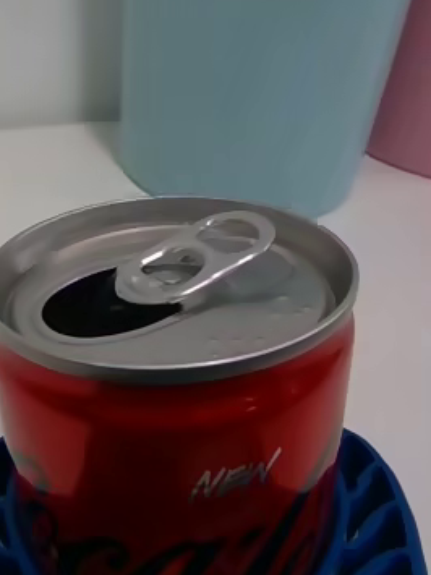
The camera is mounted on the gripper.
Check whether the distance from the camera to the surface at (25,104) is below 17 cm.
no
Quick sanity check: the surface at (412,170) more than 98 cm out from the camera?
no
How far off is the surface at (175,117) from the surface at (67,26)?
12.0 cm
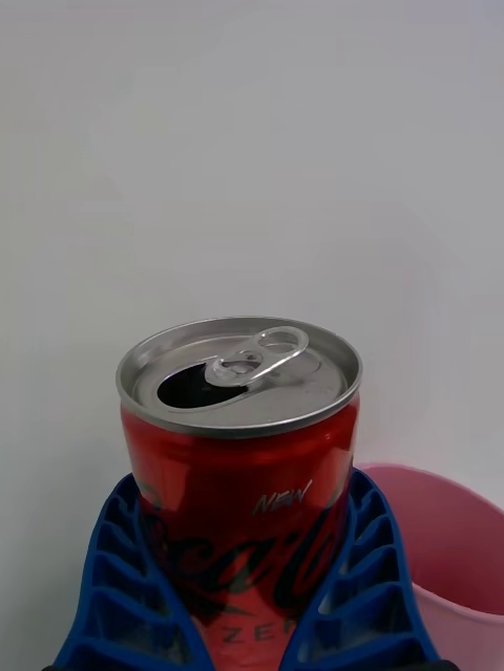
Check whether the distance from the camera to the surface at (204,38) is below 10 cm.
no
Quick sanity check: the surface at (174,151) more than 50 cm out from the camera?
no
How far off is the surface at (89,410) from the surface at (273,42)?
21.6 cm
